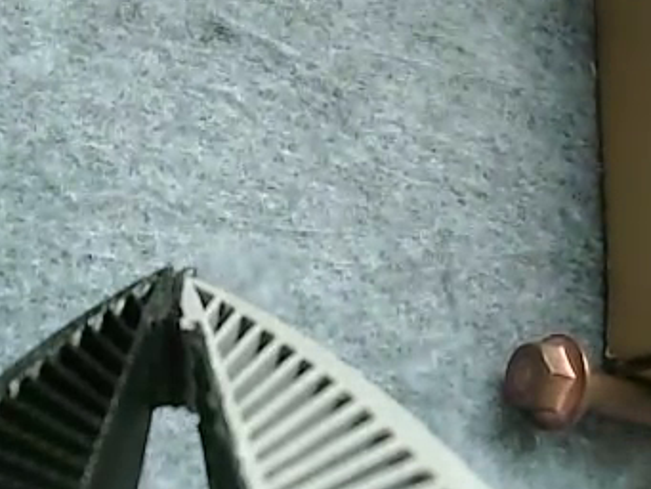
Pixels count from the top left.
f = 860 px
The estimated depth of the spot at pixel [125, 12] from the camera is 197 mm.
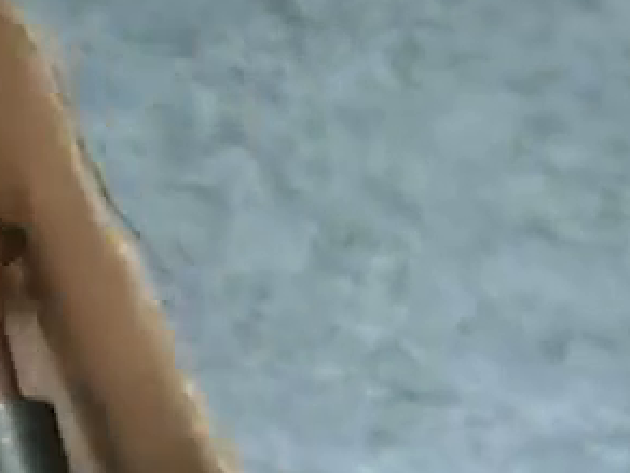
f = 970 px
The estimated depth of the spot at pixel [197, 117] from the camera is 165 mm.
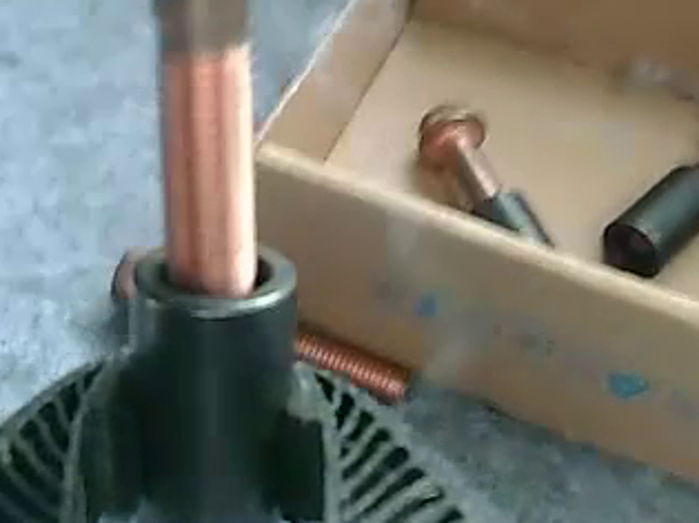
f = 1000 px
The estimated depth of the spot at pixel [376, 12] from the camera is 293 mm.
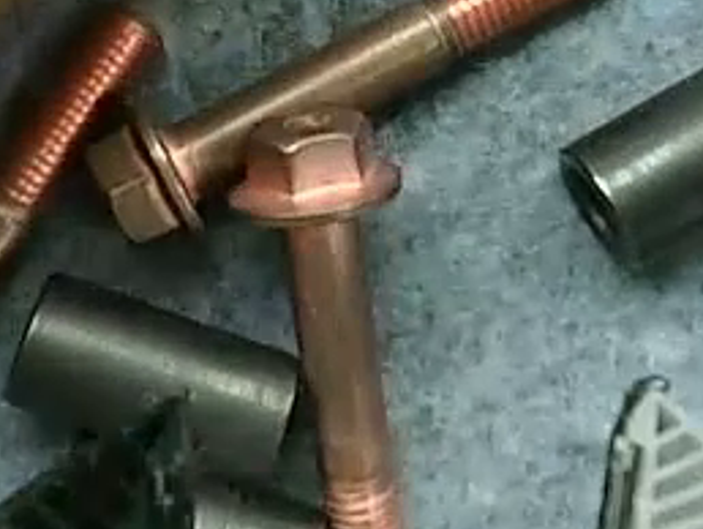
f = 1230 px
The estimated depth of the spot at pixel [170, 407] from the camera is 126 mm.
